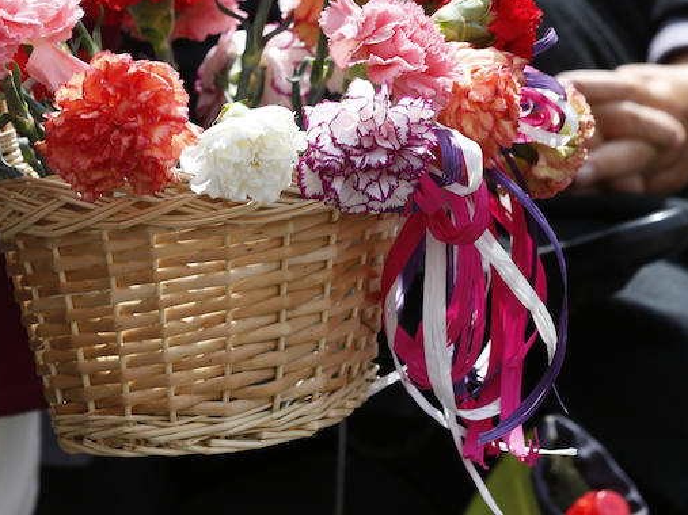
Looking at the picture, what's the actual width of the orange carnation seen at [118, 126]? In centimetres, please. Answer: 6.9 cm
How far is the bouquet of carnations from me, looking through this camera? In centimetres, please. Answer: 85.1 cm
How wide should I open the fingers to get around the purple and white carnation seen at [367, 149]? In centimetres, please. Answer: 6.9 cm
Range to the wicker basket? In centimetres, please. Answer: 89.7 cm
